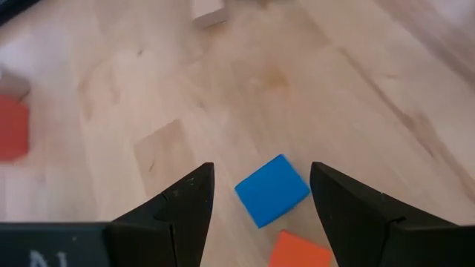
Operator: left or right: which way does the red block at (13, 111) go to reach the blue block at (272, 190)?
Options: right | left
Robot: right
Operator: Is the blue block at (272, 190) narrow enough for the fingers, given they open to 2 cm?
Options: Yes | No
Robot: No
Operator: which direction in depth does the red block at (13, 111) travel to get to the blue block at (272, 190): farther from the camera or closer to it?
Options: closer | farther
Robot: closer
